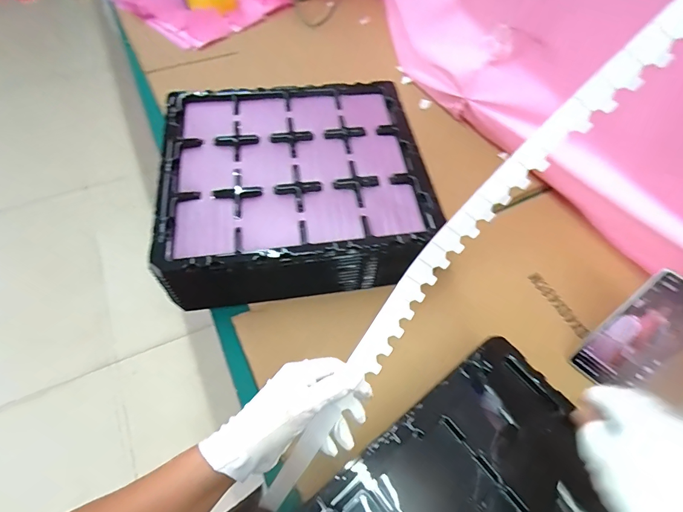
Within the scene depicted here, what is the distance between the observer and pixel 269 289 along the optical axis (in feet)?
1.793

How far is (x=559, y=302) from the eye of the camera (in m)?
0.582

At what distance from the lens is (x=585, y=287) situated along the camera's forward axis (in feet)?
1.959

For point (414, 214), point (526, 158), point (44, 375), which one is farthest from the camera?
point (44, 375)

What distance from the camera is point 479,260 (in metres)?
0.611

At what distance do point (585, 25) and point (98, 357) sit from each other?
1513 millimetres

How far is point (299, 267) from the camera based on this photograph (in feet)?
1.703

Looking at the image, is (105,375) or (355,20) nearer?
(355,20)

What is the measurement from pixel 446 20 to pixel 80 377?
4.592ft

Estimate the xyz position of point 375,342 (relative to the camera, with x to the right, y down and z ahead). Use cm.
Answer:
(3.4, 8.4, 38.1)

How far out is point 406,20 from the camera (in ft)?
2.733

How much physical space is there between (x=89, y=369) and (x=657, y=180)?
152.8 centimetres

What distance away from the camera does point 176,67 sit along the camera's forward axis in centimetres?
86.4

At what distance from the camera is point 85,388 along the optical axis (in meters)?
1.271

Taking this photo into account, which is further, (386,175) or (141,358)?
(141,358)

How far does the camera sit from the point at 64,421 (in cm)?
128.2

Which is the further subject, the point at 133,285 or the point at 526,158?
the point at 133,285

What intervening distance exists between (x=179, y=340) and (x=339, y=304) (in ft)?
3.121

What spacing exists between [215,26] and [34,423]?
1.297m

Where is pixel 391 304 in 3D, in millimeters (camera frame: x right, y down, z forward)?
(50, 47, 384)

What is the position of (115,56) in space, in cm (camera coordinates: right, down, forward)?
(-105.9, -93.9, 190.6)

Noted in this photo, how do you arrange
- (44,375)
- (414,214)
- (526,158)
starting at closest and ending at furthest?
(526,158) → (414,214) → (44,375)

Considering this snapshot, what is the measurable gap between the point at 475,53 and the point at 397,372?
55.5 centimetres
